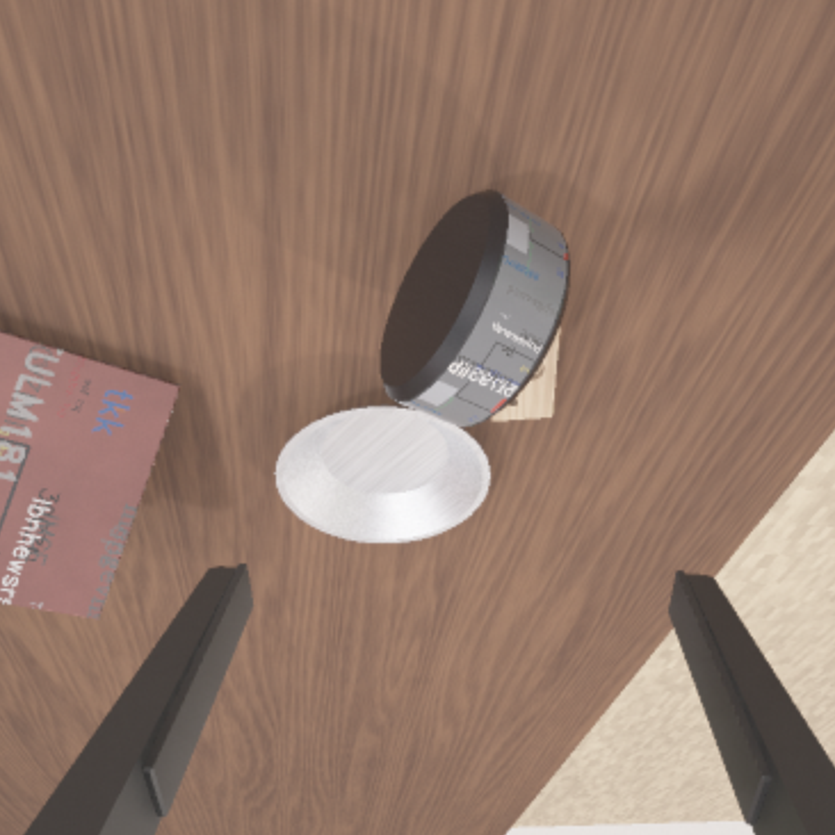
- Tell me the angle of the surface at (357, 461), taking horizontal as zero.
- About 0 degrees
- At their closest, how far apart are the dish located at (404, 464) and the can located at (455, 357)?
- About 0.03 m
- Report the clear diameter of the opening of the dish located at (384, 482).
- About 0.11 m
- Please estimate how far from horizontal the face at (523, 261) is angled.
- About 61 degrees
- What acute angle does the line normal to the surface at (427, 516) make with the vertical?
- About 47 degrees
